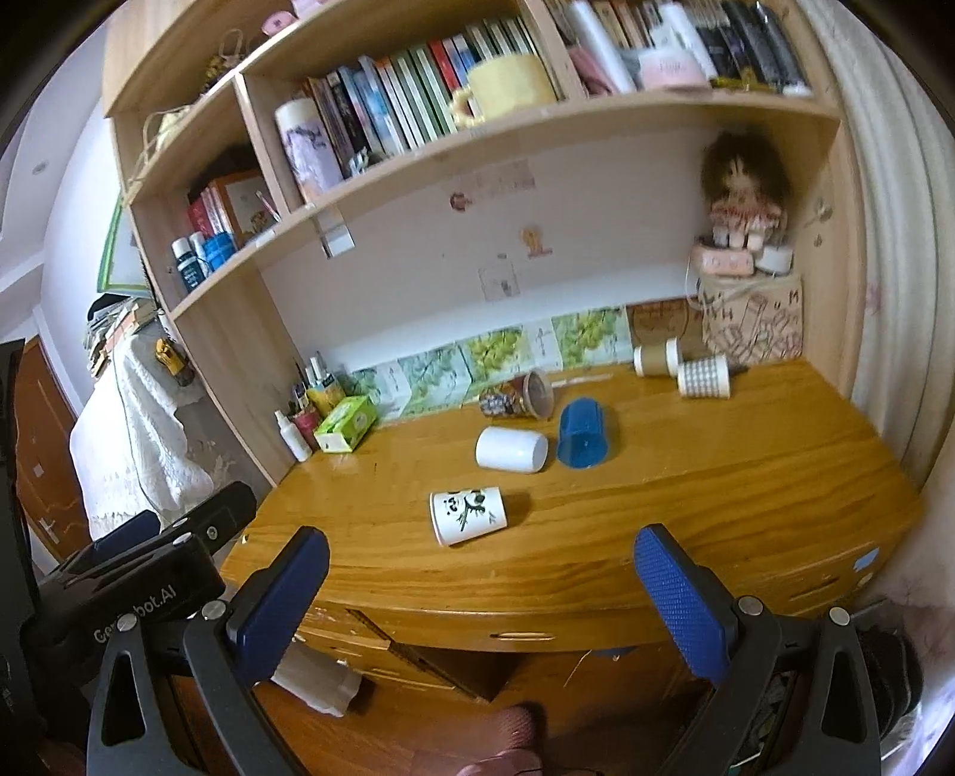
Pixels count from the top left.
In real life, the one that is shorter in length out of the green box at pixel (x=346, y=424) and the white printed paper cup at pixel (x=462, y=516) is the white printed paper cup.
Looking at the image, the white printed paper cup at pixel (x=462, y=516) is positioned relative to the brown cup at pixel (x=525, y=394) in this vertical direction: down.
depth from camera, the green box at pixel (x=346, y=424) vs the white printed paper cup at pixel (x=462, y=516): farther
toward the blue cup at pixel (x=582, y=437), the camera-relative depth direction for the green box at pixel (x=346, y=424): closer
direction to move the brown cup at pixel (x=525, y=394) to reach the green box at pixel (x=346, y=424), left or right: left
